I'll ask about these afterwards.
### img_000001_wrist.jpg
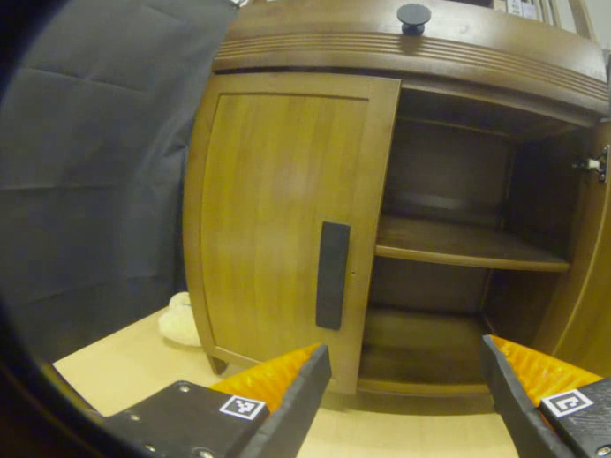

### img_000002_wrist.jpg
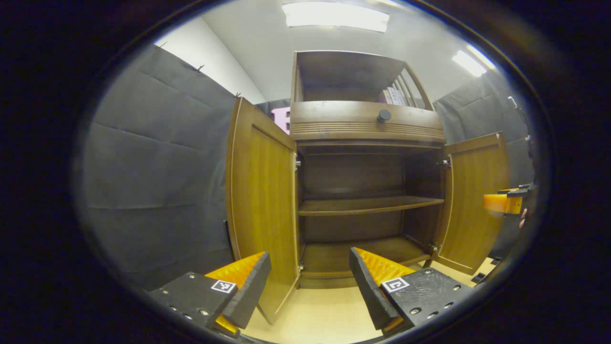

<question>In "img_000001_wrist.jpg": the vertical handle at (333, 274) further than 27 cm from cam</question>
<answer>yes</answer>
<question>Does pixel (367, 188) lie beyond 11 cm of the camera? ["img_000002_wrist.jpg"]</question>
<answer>yes</answer>
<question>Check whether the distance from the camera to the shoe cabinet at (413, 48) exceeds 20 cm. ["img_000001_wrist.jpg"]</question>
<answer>yes</answer>
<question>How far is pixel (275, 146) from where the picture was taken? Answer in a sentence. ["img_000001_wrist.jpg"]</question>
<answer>From where the picture was taken, pixel (275, 146) is about 34.1 cm away.</answer>
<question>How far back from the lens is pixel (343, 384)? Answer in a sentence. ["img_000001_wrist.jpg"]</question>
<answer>The camera is separated from pixel (343, 384) by 40.2 cm.</answer>
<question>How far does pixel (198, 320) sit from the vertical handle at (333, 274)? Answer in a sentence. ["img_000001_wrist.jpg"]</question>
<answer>The vector from the vertical handle at (333, 274) to pixel (198, 320) has a length of 28.7 cm.</answer>
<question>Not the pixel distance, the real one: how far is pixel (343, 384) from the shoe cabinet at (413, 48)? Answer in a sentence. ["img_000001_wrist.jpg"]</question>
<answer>The real-world distance between pixel (343, 384) and the shoe cabinet at (413, 48) is approximately 56.4 cm.</answer>
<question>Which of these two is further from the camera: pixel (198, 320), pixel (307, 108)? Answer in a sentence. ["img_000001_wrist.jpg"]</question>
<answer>Between pixel (307, 108) and pixel (198, 320), the one that lies farther from the camera is pixel (198, 320).</answer>
